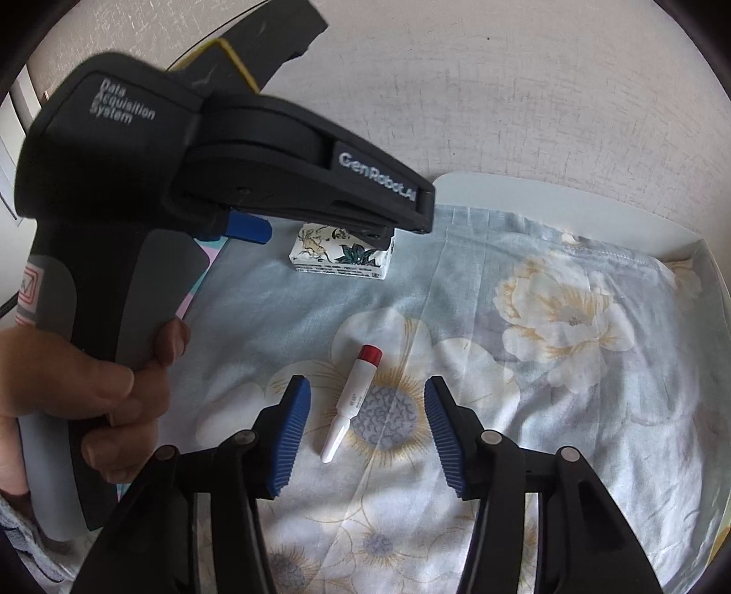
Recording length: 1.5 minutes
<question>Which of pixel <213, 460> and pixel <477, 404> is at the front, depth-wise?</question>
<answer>Pixel <213, 460></answer>
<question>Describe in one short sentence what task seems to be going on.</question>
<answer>Someone seems to be using hand-held grippers to pick up or move a small object on a bed.</answer>
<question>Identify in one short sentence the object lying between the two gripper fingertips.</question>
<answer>It is a slim white pen-like tube with a red end.</answer>
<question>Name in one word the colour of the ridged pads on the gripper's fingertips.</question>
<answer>Blue</answer>
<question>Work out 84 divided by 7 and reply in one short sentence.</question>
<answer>84 divided by 7 is 12.</answer>
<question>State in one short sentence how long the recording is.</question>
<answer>The recording is 1.5 minutes long.</answer>
